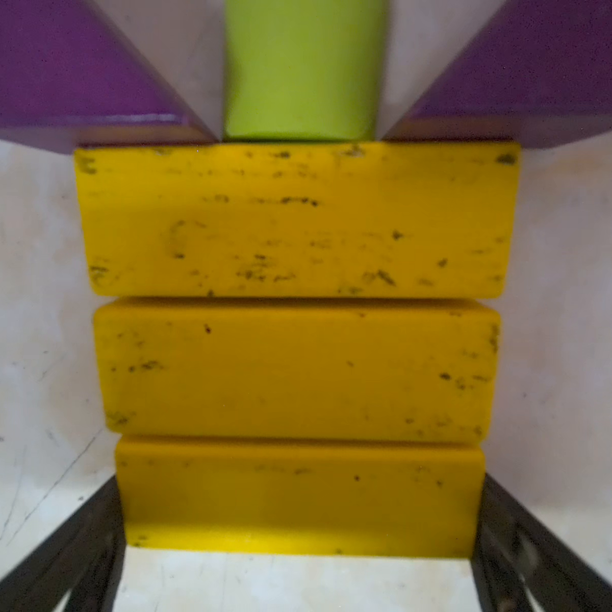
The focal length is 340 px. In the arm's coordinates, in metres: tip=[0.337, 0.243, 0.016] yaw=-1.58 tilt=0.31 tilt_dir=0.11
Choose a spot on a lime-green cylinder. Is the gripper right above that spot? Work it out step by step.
Lime-green cylinder: at (302, 69)
Where the gripper would land: (285, 499)
Offset right in the picture ≈ 0.003 m
Offset up in the picture ≈ 0.095 m
Picture right, in the arm's axes = (cos(yaw), sin(yaw)) = (cos(-1.58), sin(-1.58)) = (-0.009, -1.000)
Picture up, in the arm's axes = (-sin(yaw), cos(yaw)) = (1.000, -0.009)
Move = offset right × picture right + offset up × picture up = 0.003 × (-0.009, -1.000) + 0.095 × (1.000, -0.009) = (0.095, -0.004) m
Target = tip + move = (0.337, 0.243) + (0.095, -0.004) = (0.432, 0.239) m
Length of the move = √(0.095² + (-0.004)²) = 0.095 m
Lined up (within 0.02 m)? 0.095 ≥ 0.02, so no
